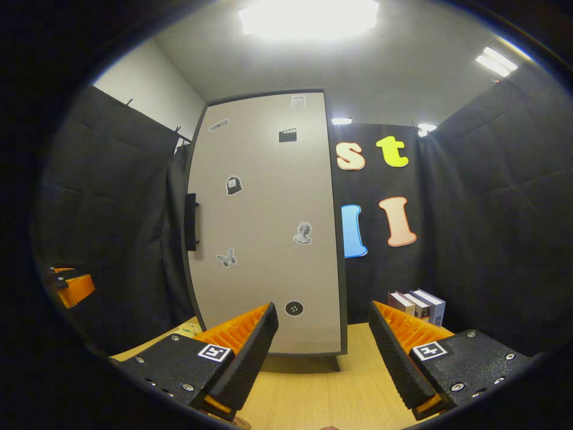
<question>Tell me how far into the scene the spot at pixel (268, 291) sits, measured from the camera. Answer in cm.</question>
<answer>~39.7 centimetres</answer>
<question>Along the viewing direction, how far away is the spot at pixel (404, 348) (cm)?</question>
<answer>~6.7 centimetres</answer>
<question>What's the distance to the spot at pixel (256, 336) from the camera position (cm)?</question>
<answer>~10.4 centimetres</answer>
